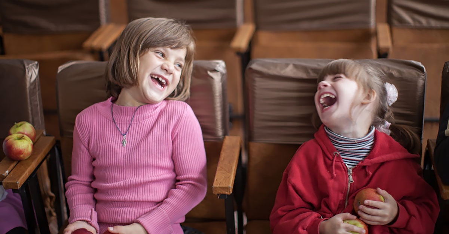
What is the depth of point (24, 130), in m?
2.501
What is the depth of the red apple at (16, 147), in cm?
243.9
